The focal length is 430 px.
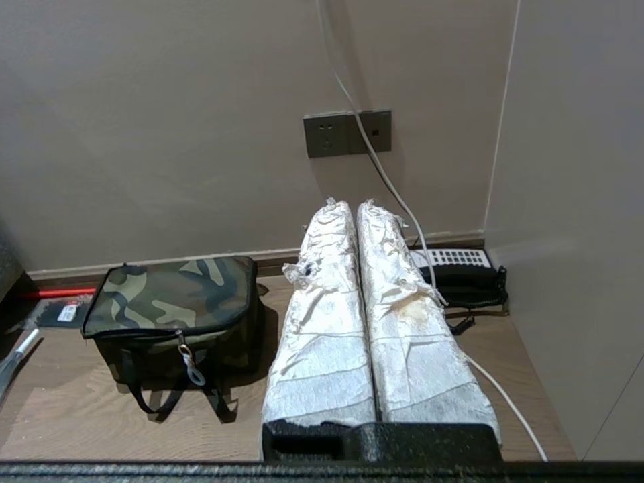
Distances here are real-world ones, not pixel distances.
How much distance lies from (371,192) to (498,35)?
385 mm

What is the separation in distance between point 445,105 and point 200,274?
1.945 ft

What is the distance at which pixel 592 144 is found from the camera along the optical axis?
583 millimetres

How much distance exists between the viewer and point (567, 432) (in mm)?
725

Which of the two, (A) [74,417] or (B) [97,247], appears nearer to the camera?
(A) [74,417]

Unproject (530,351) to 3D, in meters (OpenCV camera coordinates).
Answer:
(0.404, 0.213, 0.841)

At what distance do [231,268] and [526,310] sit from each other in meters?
0.591

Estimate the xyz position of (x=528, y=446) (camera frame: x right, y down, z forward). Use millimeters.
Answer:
(345, 342, 720)

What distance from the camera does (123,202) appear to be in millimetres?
975

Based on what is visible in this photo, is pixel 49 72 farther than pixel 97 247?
No

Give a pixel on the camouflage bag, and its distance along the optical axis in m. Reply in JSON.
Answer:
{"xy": [174, 302], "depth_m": 0.827}

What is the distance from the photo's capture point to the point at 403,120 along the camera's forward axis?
874mm

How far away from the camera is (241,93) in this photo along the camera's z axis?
2.716 feet

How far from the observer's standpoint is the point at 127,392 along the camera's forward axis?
877 millimetres

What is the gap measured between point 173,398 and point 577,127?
844 mm

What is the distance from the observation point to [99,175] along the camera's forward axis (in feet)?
3.052

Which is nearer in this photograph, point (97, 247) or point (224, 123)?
point (224, 123)

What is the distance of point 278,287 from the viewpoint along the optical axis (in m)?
1.066
